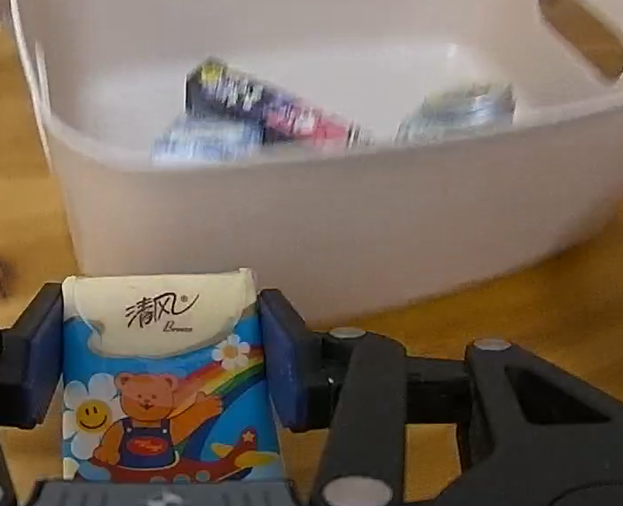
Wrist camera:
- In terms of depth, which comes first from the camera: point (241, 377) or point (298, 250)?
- point (241, 377)
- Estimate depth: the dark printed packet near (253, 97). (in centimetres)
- about 33.5 centimetres
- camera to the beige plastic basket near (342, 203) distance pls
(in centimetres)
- about 20.1 centimetres
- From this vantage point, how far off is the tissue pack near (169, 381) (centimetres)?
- about 13.3 centimetres
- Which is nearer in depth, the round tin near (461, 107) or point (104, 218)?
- point (104, 218)
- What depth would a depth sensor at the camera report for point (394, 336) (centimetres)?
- about 28.8 centimetres
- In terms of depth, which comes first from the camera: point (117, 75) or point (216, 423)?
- point (216, 423)
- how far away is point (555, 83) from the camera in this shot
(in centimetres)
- about 37.0 centimetres
